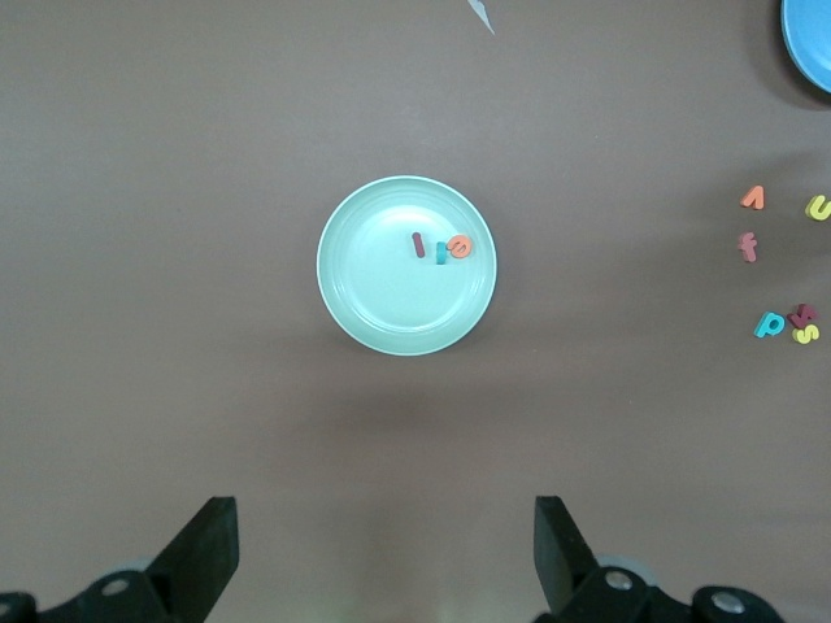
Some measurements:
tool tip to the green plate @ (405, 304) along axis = 16.5in.
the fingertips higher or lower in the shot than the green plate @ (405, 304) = Lower.
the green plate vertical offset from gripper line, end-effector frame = Up 1.6in.
